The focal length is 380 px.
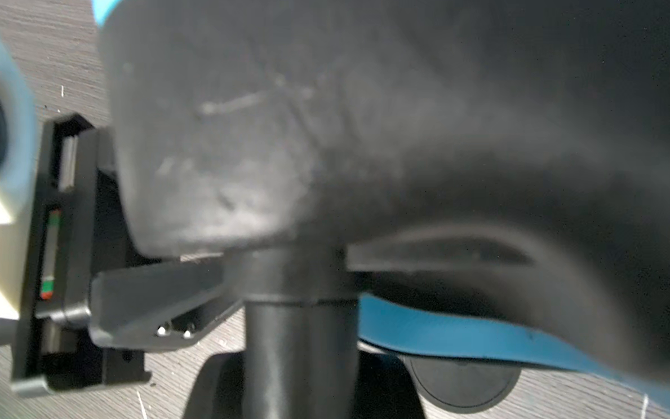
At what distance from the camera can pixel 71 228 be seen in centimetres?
12.4

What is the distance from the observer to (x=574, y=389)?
213mm

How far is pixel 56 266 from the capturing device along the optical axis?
0.12 meters

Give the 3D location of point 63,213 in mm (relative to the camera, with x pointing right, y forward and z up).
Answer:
(-95, 126, -1)

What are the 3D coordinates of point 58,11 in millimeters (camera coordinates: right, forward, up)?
(-279, 359, 187)

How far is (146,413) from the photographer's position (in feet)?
1.01

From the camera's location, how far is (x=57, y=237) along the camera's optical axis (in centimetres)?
12.3

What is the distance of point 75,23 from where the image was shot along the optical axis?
0.35 m

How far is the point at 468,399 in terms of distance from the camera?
0.23 metres

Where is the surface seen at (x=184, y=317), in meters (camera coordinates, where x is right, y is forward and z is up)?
(-0.050, 0.123, -0.033)

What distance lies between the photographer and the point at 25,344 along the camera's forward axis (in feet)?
0.37

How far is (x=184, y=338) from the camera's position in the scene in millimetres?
124
